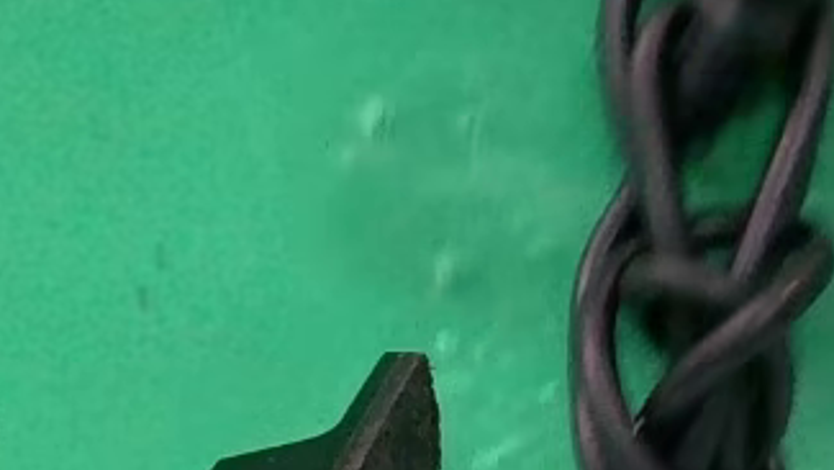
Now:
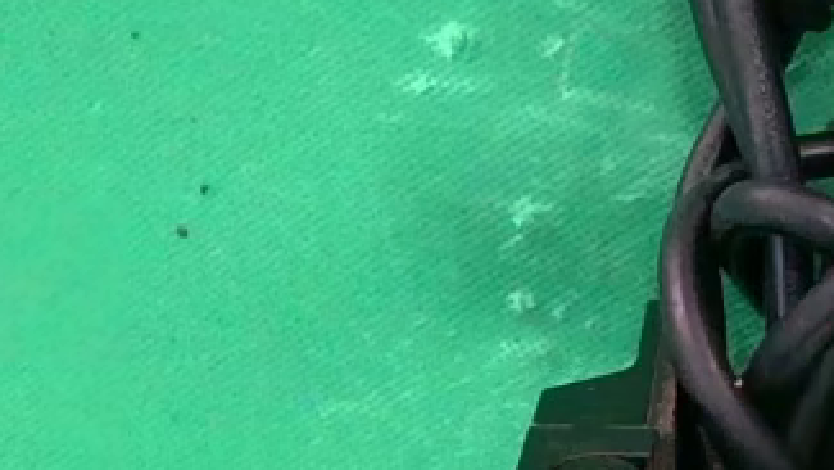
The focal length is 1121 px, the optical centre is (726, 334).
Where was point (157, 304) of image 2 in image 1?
[119, 359]
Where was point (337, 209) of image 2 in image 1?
[277, 268]
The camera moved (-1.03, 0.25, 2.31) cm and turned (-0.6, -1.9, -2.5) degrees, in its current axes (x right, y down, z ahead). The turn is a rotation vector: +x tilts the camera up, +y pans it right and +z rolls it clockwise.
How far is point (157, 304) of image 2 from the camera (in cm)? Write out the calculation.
In image 1: (119, 359)
Lens distortion: small
Corrected for the turn = (119, 359) rotated by (0.6, 1.9, 2.5) degrees = (166, 322)
Parallax in y = 322 - 304 = 18 px
Pixels from centre = 322 - 334 = -12 px
Depth = (focal length × move down - pixels from centre × move ahead) / parallax = (1121 × 0.25 - (-12) × 2.31) / 18 = (280.25 - (-27.72)) / 18 = 307.97 / 18 = 17.1 cm
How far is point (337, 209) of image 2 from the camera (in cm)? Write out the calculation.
In image 1: (277, 268)
Lens distortion: small
Corrected for the turn = (277, 268) rotated by (0.6, 1.9, 2.5) degrees = (323, 239)
Parallax in y = 239 - 209 = 30 px
Pixels from centre = 239 - 334 = -95 px
Depth = (focal length × move down - pixels from centre × move ahead) / parallax = (1121 × 0.25 - (-95) × 2.31) / 30 = (280.25 - (-219.45)) / 30 = 499.7 / 30 = 16.7 cm
